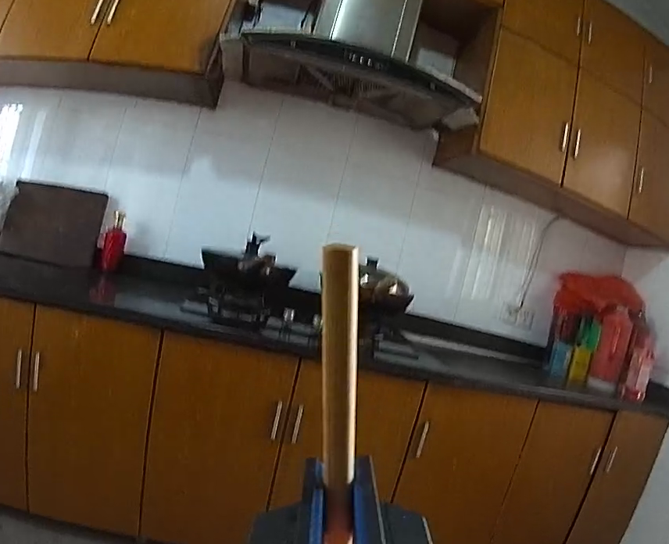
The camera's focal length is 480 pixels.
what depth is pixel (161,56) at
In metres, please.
about 1.35 metres
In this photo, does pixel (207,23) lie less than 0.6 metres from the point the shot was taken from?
no
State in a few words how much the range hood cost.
Can't tell from the photo.
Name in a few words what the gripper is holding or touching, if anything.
A light wooden stick or handle.
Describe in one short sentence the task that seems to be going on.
A gripper seems to be carrying a wooden stick-like object through a kitchen.
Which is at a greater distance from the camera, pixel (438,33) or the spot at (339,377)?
pixel (438,33)
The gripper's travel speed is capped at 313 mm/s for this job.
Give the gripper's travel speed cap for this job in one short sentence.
The travel speed is capped at 313 mm/s.
